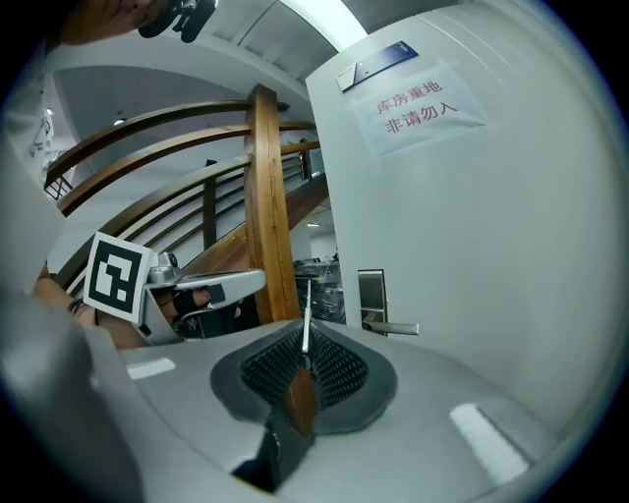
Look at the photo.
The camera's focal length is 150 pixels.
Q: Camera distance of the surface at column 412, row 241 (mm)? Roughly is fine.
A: 305 mm.
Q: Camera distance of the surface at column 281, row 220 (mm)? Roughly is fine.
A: 678 mm.
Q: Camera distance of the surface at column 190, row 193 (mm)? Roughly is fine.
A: 1479 mm.
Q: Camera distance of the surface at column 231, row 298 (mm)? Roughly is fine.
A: 139 mm.
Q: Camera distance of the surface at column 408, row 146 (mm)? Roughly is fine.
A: 280 mm.
